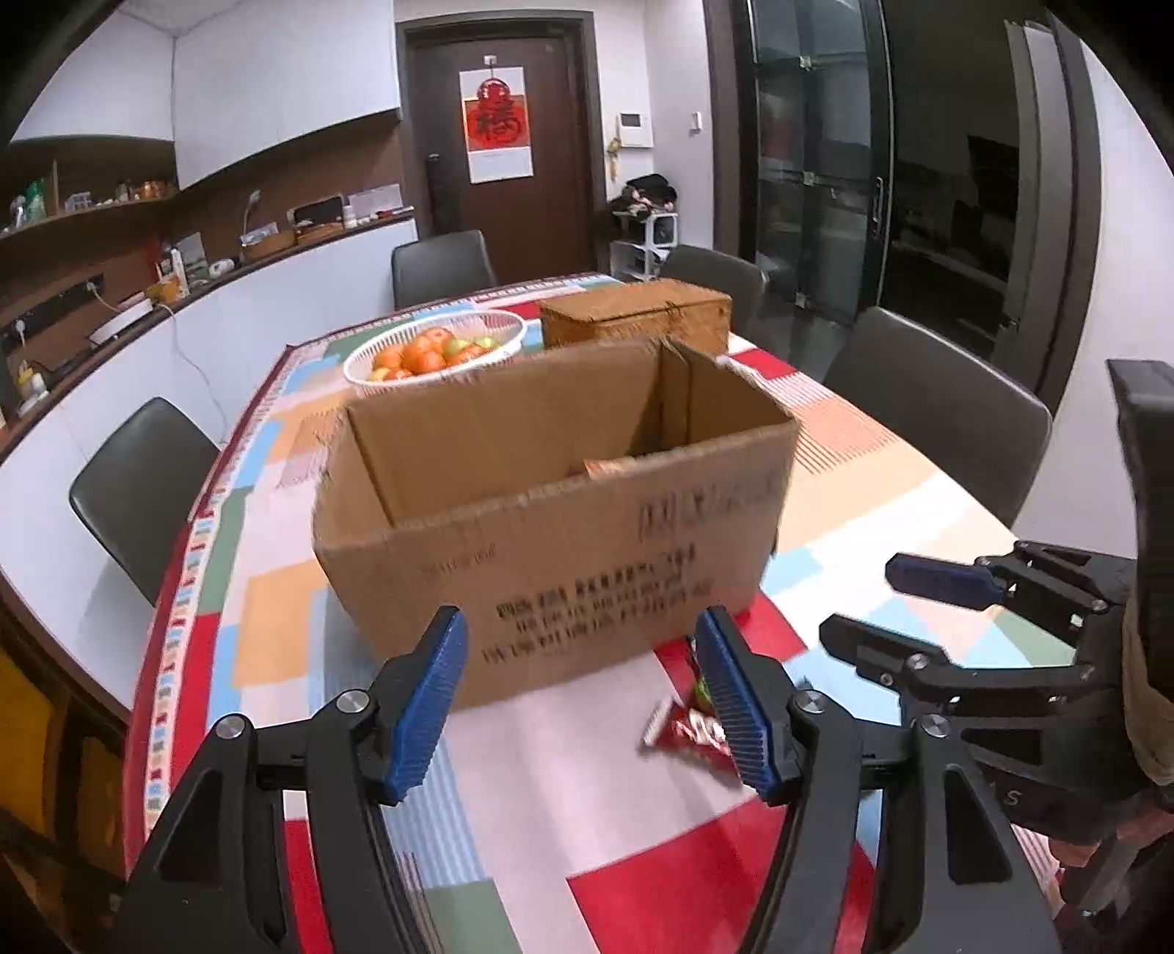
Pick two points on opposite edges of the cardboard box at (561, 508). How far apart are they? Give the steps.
Physical span ≈ 20.1 cm
Opposite edges: (524, 359), (602, 667)
Span in the image = √((602 − 524)² + (667 − 359)²) = 318 px
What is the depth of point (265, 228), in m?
1.388
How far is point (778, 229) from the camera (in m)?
1.464
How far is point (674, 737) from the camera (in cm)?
22.0
